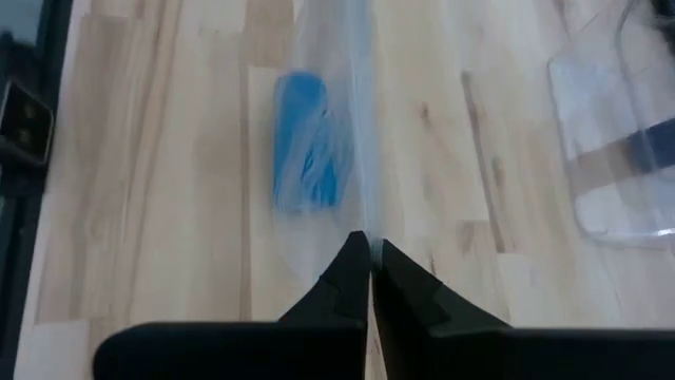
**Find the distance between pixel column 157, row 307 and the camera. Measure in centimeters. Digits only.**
23.7

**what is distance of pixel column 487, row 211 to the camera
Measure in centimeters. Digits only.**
32.9

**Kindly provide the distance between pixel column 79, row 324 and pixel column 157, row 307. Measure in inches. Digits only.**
1.8

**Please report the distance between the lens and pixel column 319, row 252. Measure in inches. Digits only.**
10.9

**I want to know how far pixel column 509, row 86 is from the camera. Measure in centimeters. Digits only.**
38.4

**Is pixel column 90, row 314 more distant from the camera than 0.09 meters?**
yes

